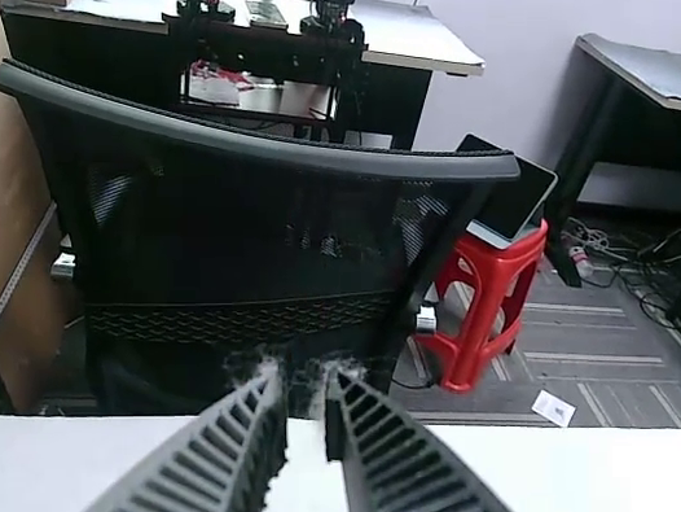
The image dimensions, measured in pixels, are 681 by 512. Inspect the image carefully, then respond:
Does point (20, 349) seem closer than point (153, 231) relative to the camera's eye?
No

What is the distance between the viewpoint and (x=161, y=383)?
81.4 cm

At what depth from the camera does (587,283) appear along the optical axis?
2.174 metres

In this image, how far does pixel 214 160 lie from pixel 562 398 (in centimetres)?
142.2

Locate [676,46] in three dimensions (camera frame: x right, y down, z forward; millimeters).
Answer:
(1226, -765, 2202)

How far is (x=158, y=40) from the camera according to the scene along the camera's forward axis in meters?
1.417

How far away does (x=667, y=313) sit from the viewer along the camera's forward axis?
6.836 feet

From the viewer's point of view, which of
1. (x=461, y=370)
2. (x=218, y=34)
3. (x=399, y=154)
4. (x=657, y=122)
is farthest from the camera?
(x=657, y=122)

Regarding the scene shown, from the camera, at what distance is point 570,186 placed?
224.6cm

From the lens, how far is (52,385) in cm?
137.7

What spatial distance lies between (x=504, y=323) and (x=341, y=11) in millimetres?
1036

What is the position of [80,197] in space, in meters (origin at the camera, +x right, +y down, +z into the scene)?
(-0.293, -0.066, 0.653)

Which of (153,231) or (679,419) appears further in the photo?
(679,419)

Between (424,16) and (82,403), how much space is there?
5.036ft

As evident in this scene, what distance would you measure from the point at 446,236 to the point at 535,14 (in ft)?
5.673

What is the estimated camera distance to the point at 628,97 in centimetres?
212.9

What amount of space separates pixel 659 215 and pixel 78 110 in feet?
8.564

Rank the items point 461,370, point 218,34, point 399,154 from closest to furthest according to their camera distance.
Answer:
point 399,154 < point 218,34 < point 461,370

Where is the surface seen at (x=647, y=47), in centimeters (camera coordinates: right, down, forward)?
(112.0, -75.9, 219.9)

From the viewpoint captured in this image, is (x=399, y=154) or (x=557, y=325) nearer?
(x=399, y=154)

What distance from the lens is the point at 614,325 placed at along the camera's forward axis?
6.521 feet

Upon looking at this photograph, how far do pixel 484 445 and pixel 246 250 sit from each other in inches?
13.02

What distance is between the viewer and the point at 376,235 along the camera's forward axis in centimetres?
65.9
